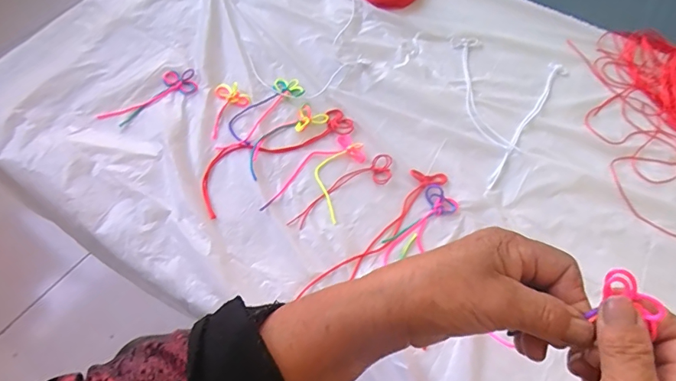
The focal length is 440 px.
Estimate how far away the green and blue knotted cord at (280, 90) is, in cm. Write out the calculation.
Edges: (231, 134), (297, 80)
True size ≈ 9.9 cm
Apparent size = √((297 - 231)² + (134 - 80)²) = 85 px
Distance = focal length · true size / apparent size = 440 · 9.9 / 85 = 51.2 cm
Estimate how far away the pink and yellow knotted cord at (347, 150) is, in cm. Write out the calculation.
Edges: (361, 143), (332, 224)
True size ≈ 9.1 cm
Apparent size = √((361 - 332)² + (224 - 143)²) = 86 px
Distance = focal length · true size / apparent size = 440 · 9.1 / 86 = 46.6 cm
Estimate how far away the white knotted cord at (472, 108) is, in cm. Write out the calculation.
Edges: (467, 38), (505, 154)
True size ≈ 14.4 cm
Apparent size = √((505 - 467)² + (154 - 38)²) = 122 px
Distance = focal length · true size / apparent size = 440 · 14.4 / 122 = 51.9 cm
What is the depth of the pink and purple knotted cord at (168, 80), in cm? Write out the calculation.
Edges: (95, 117), (194, 71)
True size ≈ 12.8 cm
Apparent size = √((194 - 95)² + (117 - 71)²) = 109 px
Distance = focal length · true size / apparent size = 440 · 12.8 / 109 = 51.7 cm
